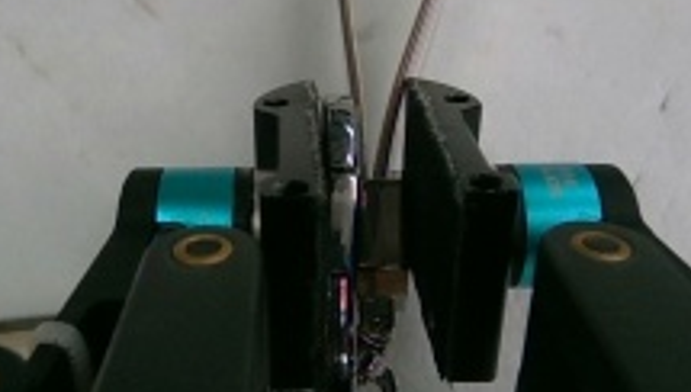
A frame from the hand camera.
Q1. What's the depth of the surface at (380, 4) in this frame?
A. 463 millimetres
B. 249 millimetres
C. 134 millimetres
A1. C

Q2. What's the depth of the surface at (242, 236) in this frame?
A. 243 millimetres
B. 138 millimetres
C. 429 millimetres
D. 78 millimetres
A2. D

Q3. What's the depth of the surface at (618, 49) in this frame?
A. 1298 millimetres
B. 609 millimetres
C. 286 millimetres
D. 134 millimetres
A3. D

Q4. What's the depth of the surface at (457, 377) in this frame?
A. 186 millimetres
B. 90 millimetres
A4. B

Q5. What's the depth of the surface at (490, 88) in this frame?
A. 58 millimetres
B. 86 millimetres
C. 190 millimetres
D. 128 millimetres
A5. D

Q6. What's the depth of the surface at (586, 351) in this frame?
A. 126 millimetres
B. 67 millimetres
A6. B

